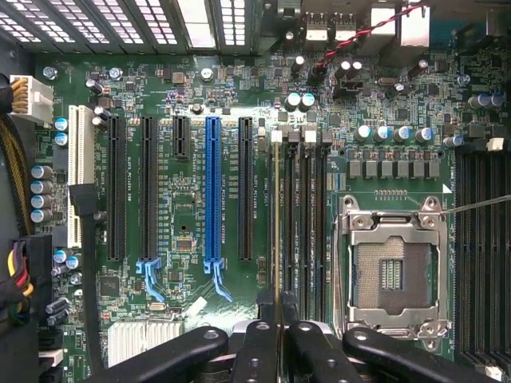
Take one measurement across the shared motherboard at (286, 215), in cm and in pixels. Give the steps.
Physical size ≈ 26.0 cm
Edges: (33, 219), (439, 213)
Size in the image = √((439 - 33)² + (219 - 213)²) = 406 px
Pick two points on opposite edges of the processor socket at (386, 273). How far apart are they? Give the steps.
Physical size ≈ 6.6 cm
Edges: (349, 274), (447, 272)
Size in the image = √((447 - 349)² + (274 - 272)²) = 98 px
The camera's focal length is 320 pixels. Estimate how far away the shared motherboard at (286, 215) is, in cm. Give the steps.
Distance from the camera = focal length × physical size / size in the image = 320 × 26.0 / 406 = 20.5 cm
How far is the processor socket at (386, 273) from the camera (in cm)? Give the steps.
Distance from the camera = focal length × physical size / size in the image = 320 × 6.6 / 98 = 21.6 cm
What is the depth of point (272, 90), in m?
0.207
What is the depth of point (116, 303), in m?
0.203
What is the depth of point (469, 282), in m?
0.208
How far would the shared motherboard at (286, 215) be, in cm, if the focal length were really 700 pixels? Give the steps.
Distance from the camera = focal length × physical size / size in the image = 700 × 26.0 / 406 = 44.8 cm
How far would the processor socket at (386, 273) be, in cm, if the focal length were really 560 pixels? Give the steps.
Distance from the camera = focal length × physical size / size in the image = 560 × 6.6 / 98 = 37.7 cm
